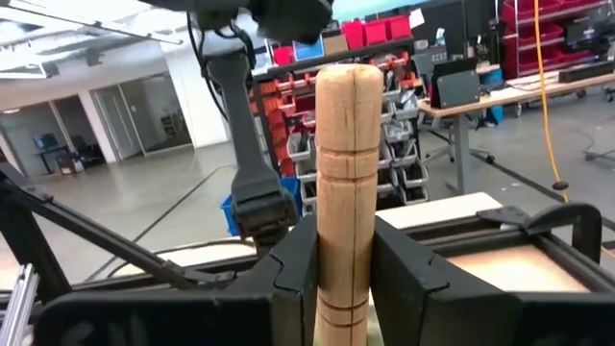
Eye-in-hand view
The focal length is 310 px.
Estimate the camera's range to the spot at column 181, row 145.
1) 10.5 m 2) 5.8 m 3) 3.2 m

2

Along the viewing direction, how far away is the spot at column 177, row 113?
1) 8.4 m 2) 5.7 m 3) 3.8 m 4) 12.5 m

2

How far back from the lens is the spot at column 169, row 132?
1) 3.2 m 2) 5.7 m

2

